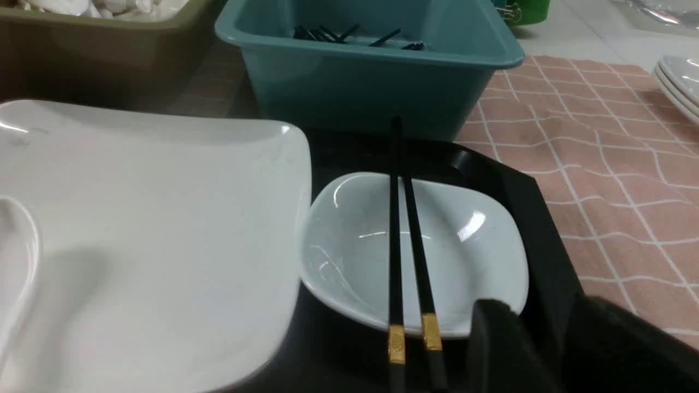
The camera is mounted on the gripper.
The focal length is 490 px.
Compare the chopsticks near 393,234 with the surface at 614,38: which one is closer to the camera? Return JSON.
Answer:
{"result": "chopsticks near 393,234"}
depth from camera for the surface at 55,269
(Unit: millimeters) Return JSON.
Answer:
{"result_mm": 289}
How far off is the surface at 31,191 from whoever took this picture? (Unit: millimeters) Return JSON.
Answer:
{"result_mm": 337}
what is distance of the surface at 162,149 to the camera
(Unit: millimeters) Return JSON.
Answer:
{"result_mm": 397}
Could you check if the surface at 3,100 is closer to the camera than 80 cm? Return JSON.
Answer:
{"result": true}
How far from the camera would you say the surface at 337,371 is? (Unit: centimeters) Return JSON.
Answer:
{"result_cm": 25.9}
